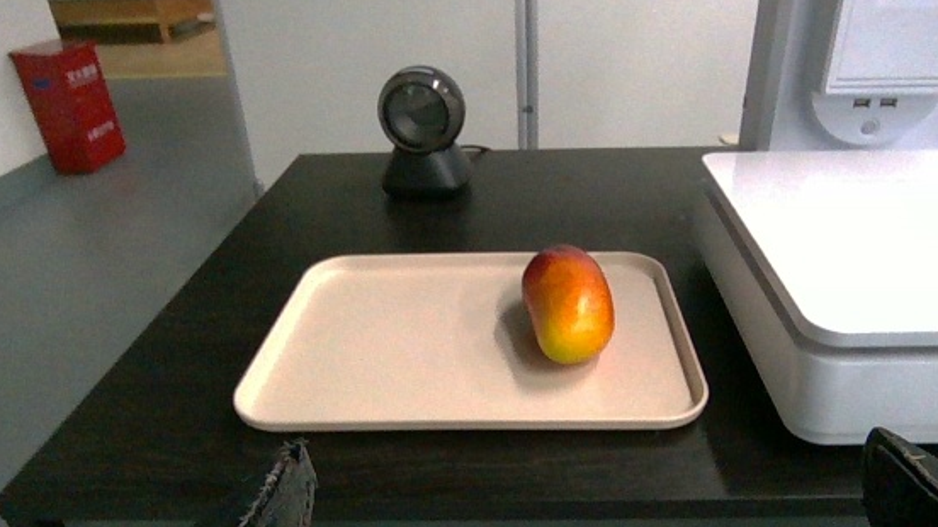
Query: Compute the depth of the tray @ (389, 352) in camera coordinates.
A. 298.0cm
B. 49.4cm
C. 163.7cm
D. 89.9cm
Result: B
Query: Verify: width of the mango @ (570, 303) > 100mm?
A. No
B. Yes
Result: A
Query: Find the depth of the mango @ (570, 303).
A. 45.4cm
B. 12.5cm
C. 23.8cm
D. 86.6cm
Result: A
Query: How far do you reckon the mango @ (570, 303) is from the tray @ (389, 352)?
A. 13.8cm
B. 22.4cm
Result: A
